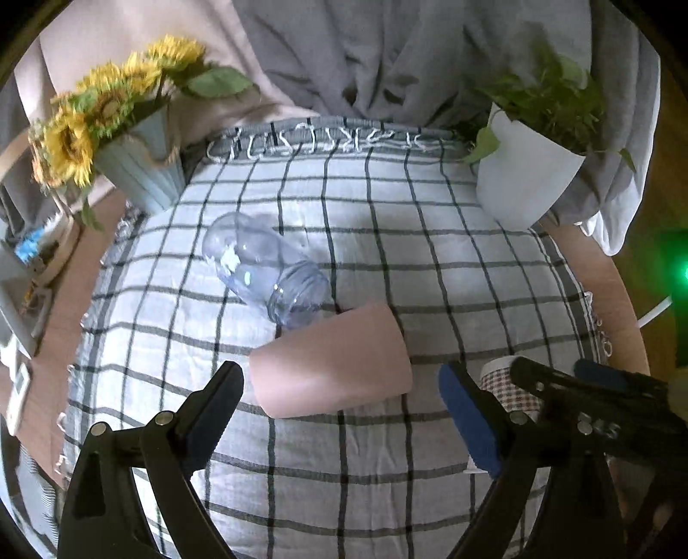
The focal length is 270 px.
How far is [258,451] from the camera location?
188mm

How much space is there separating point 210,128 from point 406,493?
57.6 centimetres

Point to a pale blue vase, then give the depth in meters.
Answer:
(138, 172), 0.263 meters

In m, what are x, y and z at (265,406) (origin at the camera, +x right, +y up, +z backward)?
(-0.053, -0.080, -0.168)

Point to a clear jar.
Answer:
(267, 271)

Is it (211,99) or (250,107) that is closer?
(211,99)

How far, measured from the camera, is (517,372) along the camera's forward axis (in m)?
0.14

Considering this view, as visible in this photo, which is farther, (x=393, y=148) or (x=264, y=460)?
(x=393, y=148)

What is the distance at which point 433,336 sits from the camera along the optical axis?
0.786 ft

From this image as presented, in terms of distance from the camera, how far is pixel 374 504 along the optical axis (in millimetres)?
164

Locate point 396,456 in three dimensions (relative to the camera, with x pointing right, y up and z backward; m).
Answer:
(0.046, -0.137, -0.186)

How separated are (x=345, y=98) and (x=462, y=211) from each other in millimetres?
256

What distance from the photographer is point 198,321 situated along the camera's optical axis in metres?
0.25

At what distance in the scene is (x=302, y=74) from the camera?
1.050 feet

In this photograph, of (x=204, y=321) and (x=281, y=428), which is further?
(x=204, y=321)

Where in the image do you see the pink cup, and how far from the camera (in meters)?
[331,359], 0.167 meters

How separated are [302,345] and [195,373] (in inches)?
5.17

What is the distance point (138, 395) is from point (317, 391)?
0.21 meters

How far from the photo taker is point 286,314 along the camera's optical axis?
0.687 ft

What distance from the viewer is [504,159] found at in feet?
0.81
